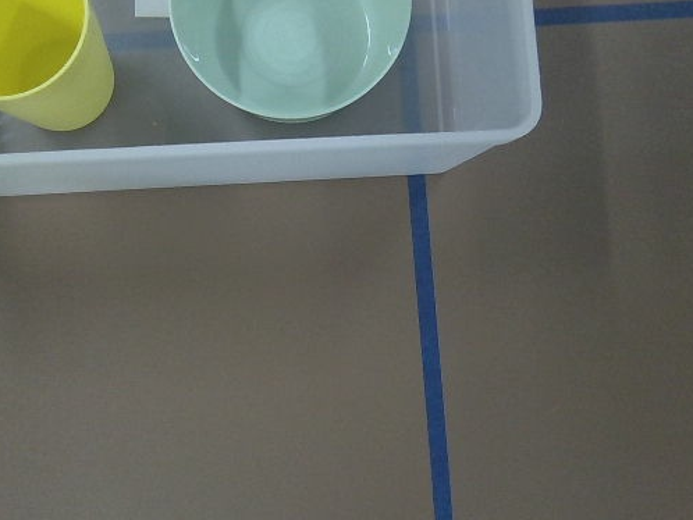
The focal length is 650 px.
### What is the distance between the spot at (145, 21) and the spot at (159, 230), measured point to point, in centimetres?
11.9

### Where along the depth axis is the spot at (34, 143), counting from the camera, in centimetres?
35.3

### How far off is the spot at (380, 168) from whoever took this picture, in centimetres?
33.4

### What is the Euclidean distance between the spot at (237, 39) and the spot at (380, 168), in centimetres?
11.4

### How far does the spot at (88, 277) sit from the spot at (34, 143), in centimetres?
8.1

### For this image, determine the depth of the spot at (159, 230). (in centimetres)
35.3

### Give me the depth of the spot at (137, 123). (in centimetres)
35.9

